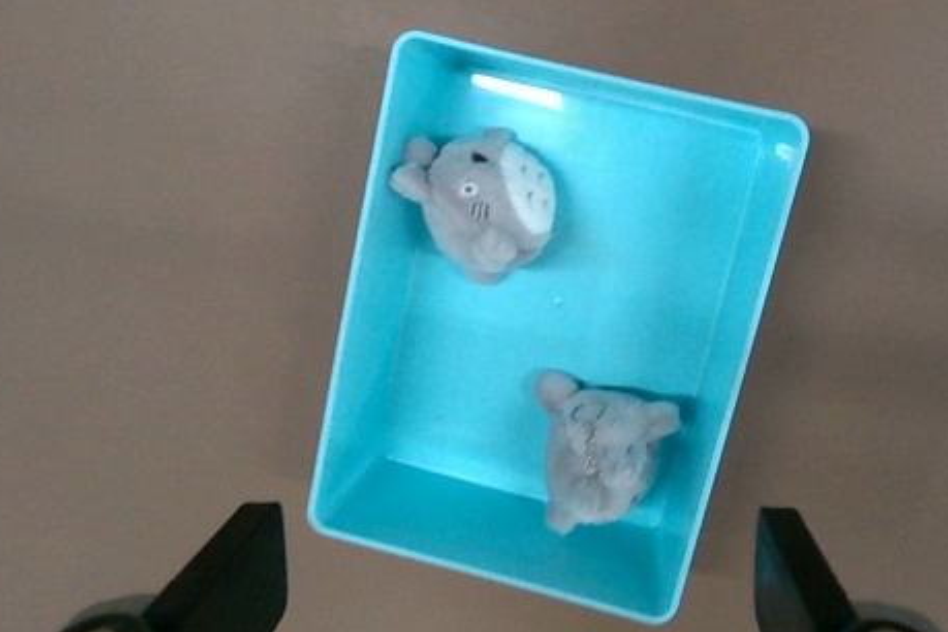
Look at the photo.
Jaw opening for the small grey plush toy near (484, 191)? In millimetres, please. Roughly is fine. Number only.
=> 81
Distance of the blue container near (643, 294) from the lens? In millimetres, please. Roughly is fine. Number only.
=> 572
